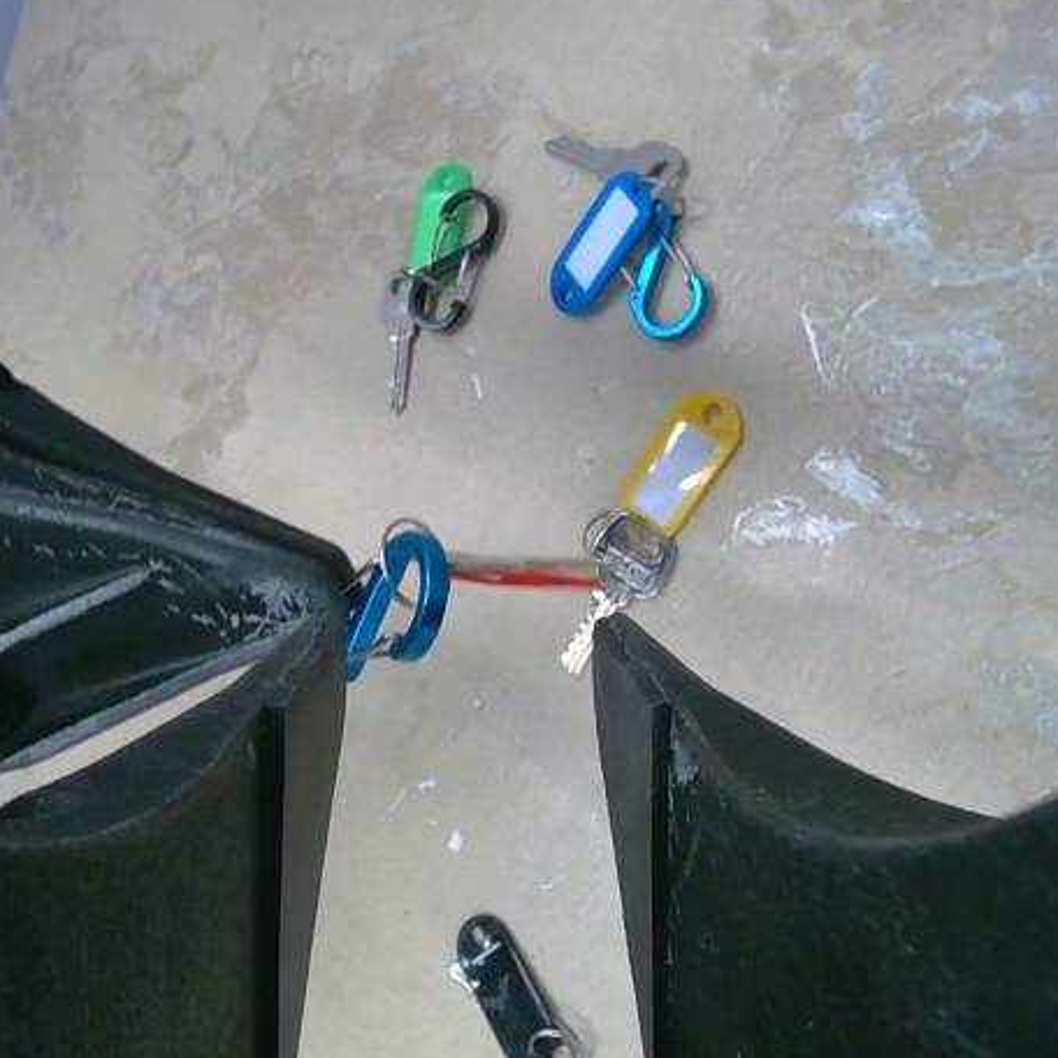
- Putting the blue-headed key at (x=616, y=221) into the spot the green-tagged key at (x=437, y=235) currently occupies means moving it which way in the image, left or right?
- left
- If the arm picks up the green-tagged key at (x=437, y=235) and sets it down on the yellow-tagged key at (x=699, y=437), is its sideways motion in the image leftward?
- no
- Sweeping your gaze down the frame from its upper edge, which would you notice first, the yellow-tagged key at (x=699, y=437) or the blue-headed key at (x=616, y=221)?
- the blue-headed key
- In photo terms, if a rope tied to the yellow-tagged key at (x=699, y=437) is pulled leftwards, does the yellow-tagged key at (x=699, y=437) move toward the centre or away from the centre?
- toward the centre
